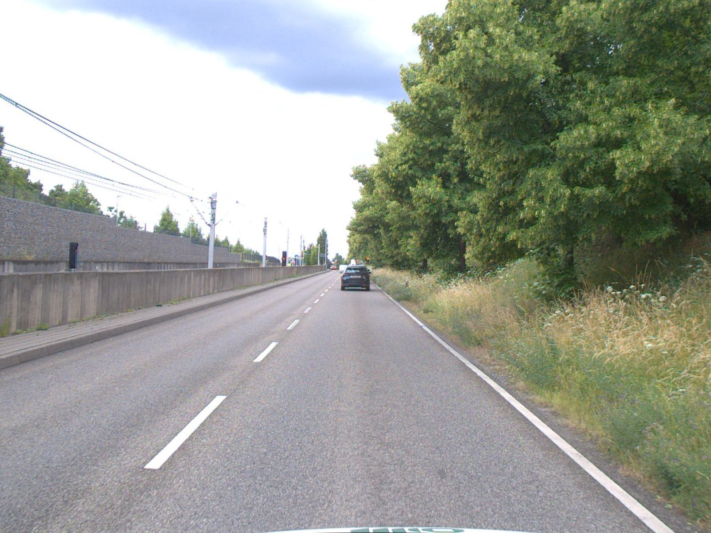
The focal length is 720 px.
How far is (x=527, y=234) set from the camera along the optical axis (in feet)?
42.4

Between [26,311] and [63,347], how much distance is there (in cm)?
140

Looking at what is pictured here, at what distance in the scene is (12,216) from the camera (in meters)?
33.1

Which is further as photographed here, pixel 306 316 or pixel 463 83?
pixel 306 316

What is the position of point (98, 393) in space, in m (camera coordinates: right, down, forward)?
(-2.97, 1.40, 8.37)

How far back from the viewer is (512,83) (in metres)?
12.2

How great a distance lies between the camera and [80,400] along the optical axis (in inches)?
320

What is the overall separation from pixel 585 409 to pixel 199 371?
18.1 feet

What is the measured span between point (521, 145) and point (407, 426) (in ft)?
24.5

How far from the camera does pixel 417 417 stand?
7.34m

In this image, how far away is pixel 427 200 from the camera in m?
26.5

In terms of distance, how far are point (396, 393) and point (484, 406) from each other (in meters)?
1.18

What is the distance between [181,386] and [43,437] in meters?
2.77

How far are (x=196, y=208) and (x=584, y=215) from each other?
43.9 metres

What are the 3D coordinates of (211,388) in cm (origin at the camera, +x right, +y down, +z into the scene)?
(-178, 143, 889)

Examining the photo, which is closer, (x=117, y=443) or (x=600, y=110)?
(x=117, y=443)

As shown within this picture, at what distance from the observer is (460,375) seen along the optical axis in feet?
33.3

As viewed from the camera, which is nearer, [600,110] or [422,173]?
[600,110]

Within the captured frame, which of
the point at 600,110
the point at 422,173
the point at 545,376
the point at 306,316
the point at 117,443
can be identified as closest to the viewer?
the point at 117,443

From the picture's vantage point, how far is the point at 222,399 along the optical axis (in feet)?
27.0

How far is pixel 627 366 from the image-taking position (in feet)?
23.2

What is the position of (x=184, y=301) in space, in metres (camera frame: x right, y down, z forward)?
(-5.84, 1.14, 24.64)

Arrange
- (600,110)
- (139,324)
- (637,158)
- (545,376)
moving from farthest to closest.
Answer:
(139,324)
(600,110)
(637,158)
(545,376)
